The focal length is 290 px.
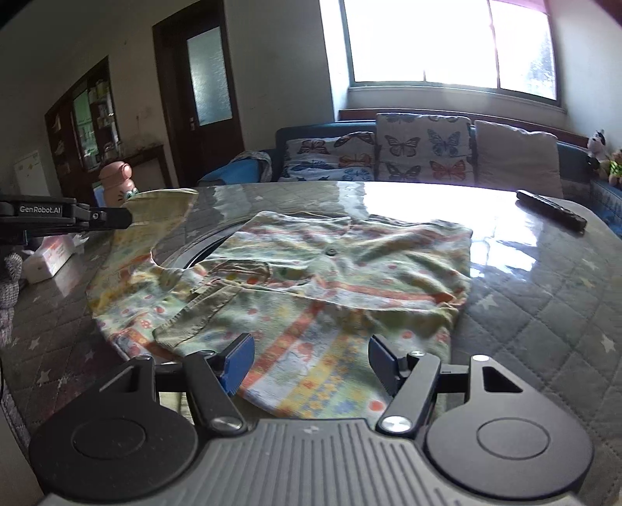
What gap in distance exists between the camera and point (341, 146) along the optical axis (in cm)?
171.6

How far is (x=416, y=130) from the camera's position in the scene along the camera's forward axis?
150.4cm

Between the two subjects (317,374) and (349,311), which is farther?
(349,311)

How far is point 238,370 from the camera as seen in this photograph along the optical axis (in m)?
0.103

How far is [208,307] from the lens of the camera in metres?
0.263

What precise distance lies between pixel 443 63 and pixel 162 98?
2.601 metres

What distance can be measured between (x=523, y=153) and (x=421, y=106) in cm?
108.8

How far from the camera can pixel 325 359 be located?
0.201 metres

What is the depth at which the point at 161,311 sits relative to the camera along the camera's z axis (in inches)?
10.72

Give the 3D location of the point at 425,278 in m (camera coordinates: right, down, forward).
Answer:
(0.111, 0.009, 0.267)

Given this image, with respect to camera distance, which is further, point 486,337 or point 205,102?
point 205,102

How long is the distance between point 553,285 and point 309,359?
276mm

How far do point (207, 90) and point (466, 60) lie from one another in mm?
2440

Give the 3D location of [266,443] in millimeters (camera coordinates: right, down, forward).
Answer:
(-9, 35, 50)

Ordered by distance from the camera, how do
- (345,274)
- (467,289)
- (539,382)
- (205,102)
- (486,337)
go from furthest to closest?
(205,102), (345,274), (467,289), (486,337), (539,382)

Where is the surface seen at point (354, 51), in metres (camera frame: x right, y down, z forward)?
(0.398, -2.006, 2.097)

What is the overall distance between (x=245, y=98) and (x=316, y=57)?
2.113 ft

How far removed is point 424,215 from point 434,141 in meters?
1.371

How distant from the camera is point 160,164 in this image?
2481mm

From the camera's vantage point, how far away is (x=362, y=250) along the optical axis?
34.2cm

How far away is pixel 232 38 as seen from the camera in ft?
5.502

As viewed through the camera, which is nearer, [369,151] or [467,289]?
[467,289]

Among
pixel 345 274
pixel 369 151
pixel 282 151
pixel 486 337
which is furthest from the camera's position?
pixel 282 151
